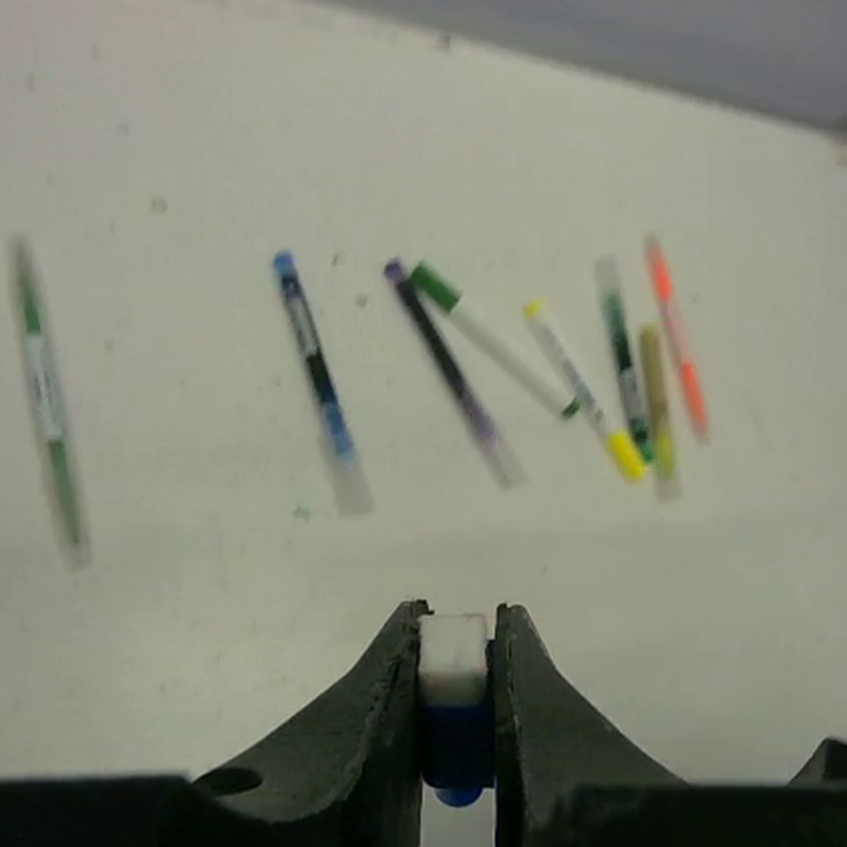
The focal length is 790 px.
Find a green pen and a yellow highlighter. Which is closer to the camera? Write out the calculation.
Green pen: pixel (45, 387), depth ≈ 33.1 cm
Yellow highlighter: pixel (620, 447), depth ≈ 46.4 cm
Compare the depths: 33.1 < 46.4
Closer to the camera: green pen
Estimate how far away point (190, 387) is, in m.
0.363
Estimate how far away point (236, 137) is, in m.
0.418
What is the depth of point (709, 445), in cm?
50.7
